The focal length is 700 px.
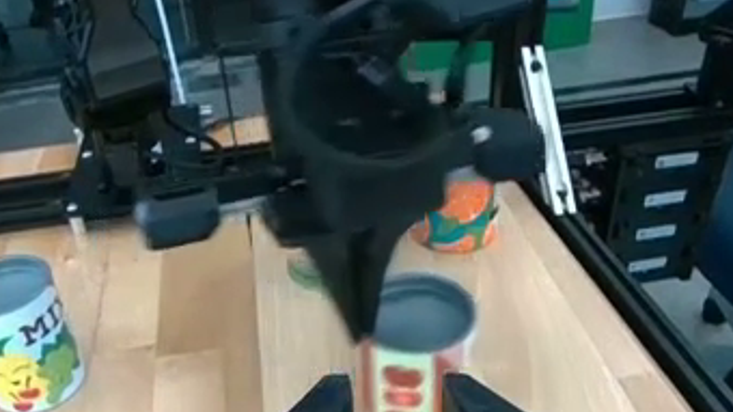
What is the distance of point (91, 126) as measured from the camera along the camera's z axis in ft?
1.936

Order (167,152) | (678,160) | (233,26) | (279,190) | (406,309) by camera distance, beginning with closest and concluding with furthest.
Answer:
(279,190)
(406,309)
(167,152)
(678,160)
(233,26)

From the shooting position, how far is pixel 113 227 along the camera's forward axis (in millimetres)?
632

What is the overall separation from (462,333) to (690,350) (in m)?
0.205

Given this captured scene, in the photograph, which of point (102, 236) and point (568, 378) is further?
point (102, 236)

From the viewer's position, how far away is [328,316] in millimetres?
444

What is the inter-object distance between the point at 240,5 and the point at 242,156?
0.369 m

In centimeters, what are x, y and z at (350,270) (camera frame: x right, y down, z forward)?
(-0.8, 3.1, 33.0)

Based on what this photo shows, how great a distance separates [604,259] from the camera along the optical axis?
1.825 feet

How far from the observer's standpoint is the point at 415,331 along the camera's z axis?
0.357 metres

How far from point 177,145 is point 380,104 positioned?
1.488ft

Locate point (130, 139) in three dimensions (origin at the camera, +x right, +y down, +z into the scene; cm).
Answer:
(-21.4, -6.0, 62.8)

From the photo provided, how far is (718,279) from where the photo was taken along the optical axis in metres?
1.053

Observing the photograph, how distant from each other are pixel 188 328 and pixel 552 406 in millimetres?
268

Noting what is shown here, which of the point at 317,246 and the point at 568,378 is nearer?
the point at 317,246

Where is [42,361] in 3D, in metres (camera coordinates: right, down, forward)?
(-0.207, 0.098, 0.424)

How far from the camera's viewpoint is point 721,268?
1045 mm

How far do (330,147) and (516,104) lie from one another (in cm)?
42.7

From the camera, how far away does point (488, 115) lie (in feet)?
1.106

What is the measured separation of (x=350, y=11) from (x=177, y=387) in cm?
29.1

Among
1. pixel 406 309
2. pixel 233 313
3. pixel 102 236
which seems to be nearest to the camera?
pixel 406 309

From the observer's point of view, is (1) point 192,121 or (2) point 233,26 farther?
(2) point 233,26

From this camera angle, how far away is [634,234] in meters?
0.768
